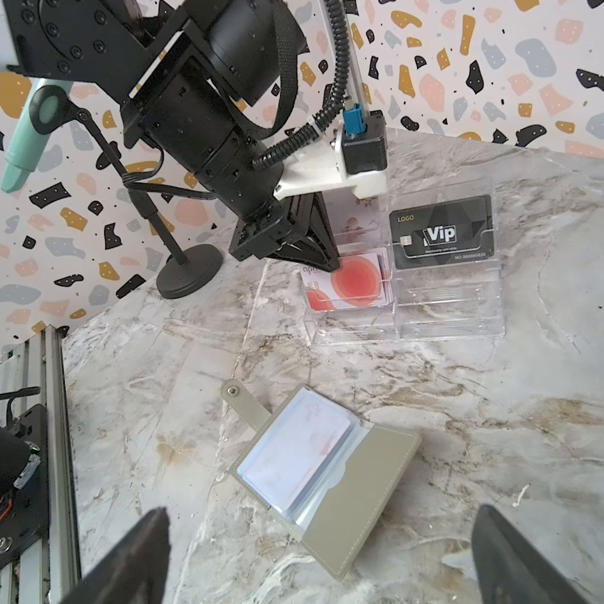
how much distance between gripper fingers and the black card About 12.6in.
